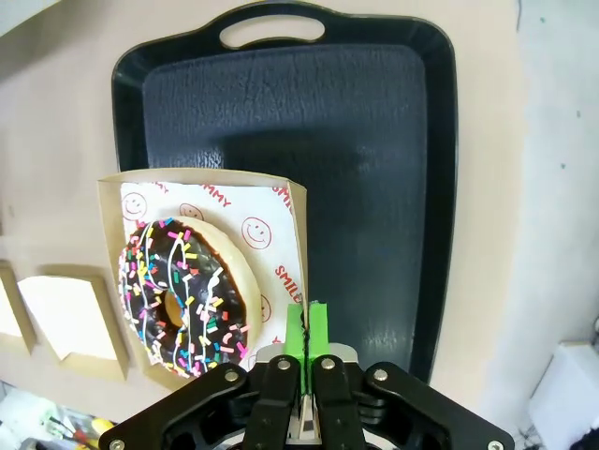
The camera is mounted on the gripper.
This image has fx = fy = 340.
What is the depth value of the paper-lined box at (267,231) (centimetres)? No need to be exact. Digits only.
16
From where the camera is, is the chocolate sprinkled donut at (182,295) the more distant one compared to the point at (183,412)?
Yes
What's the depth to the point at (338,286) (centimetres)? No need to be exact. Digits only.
31
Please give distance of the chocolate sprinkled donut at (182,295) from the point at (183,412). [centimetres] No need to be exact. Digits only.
8
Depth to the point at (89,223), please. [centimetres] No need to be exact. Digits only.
32
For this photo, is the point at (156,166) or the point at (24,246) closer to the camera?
point at (156,166)
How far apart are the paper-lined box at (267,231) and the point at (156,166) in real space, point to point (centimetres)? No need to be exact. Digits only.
19
